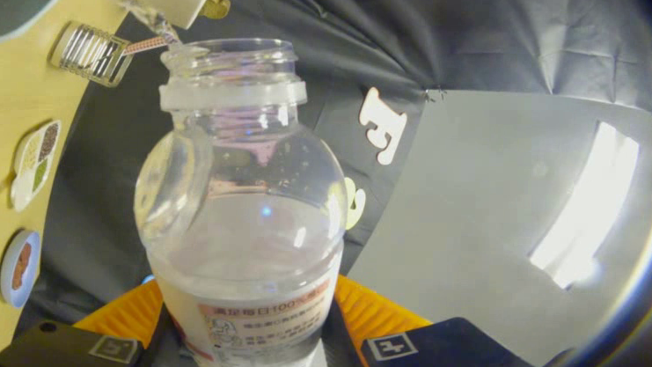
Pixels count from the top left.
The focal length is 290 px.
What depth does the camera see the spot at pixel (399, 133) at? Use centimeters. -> 141.4 cm.
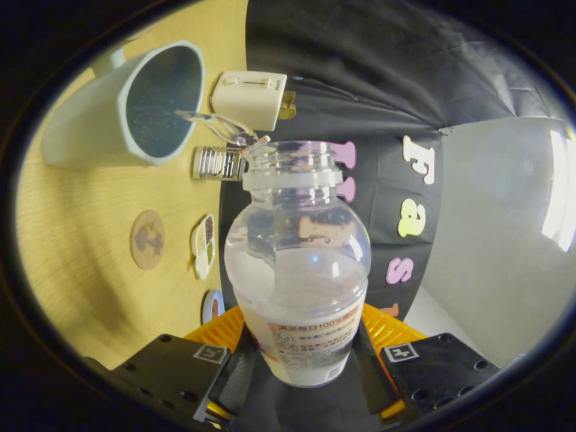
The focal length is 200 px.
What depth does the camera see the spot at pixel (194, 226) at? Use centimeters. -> 37.7 cm.
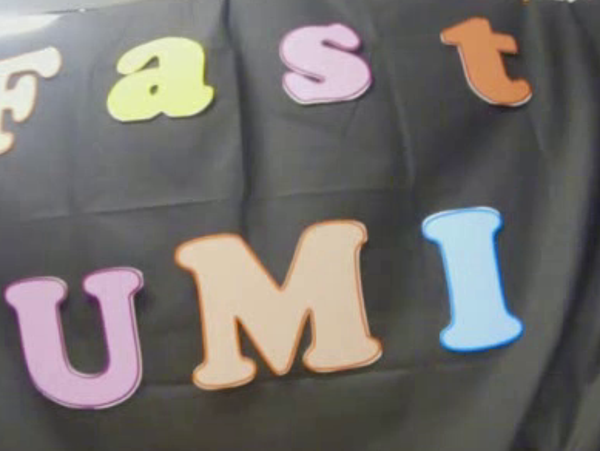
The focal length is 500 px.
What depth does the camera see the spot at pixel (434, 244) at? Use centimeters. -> 93.6 cm.
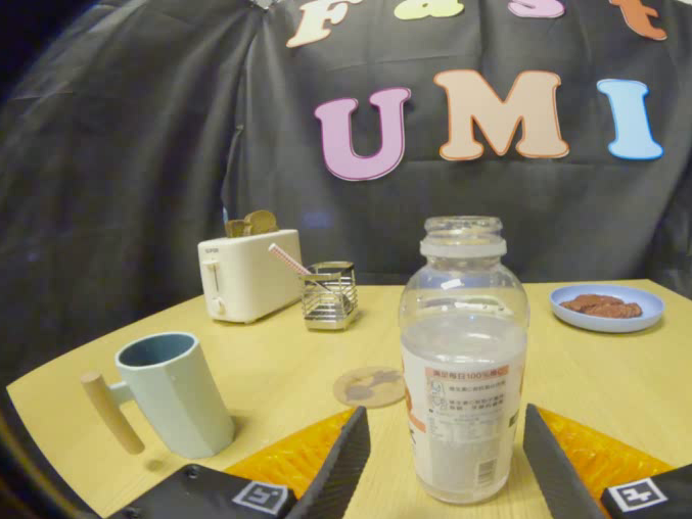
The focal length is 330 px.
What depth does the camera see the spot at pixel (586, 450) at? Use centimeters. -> 7.4 cm.
